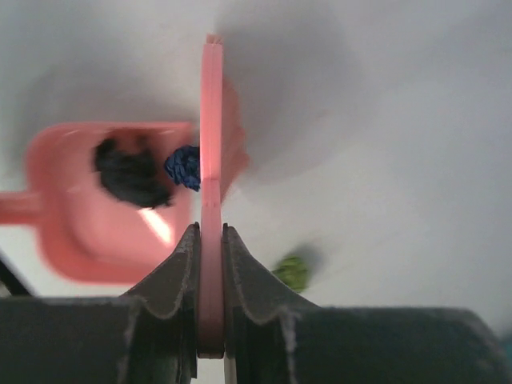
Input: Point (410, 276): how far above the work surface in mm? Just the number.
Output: 0
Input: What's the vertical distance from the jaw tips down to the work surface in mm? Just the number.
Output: 125
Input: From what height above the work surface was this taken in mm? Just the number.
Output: 257
